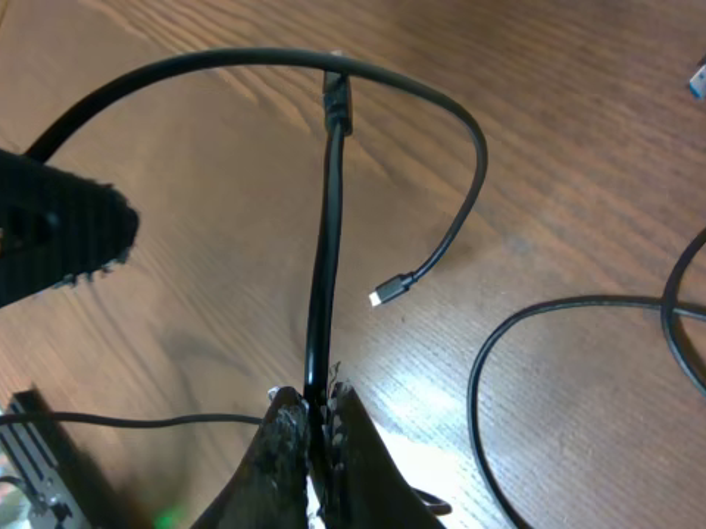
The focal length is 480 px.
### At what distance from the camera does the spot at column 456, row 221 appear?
310 millimetres

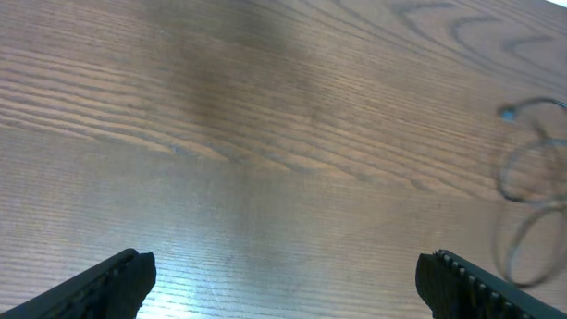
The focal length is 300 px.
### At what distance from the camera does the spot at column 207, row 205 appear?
335 millimetres

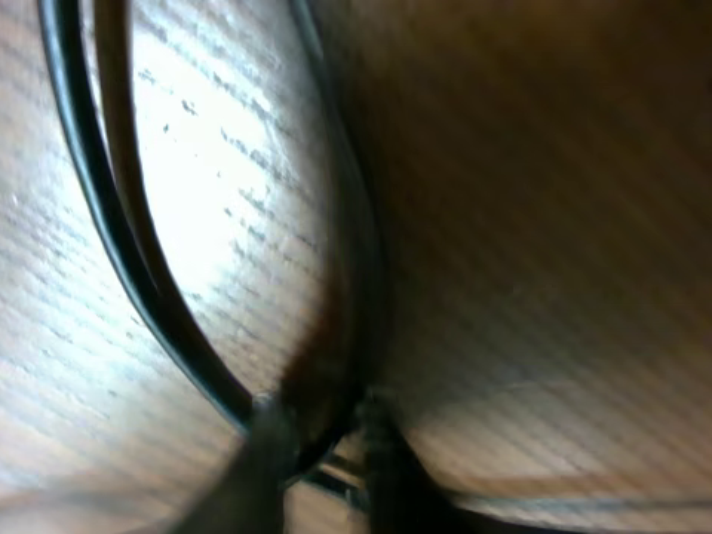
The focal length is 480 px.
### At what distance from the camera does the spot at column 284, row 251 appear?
75 millimetres

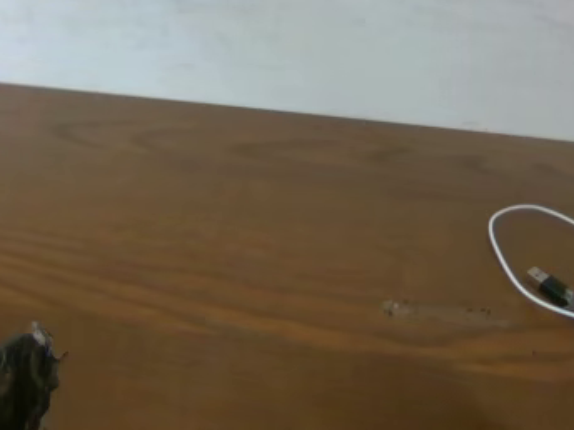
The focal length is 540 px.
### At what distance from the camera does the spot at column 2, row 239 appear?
410 millimetres

